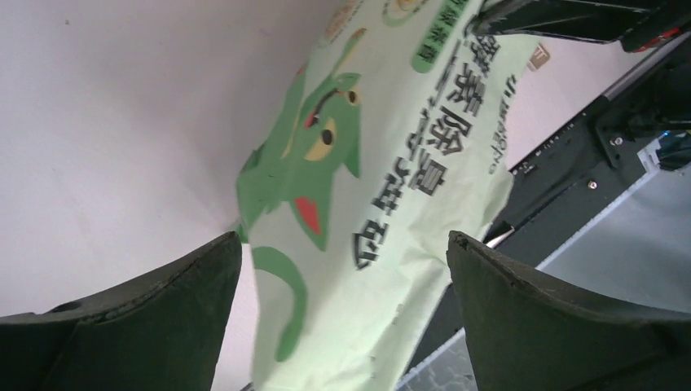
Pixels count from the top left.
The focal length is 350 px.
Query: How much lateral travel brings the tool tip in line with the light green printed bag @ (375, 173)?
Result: 1.5 cm right
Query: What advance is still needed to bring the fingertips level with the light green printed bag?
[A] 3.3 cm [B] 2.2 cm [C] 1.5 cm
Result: A
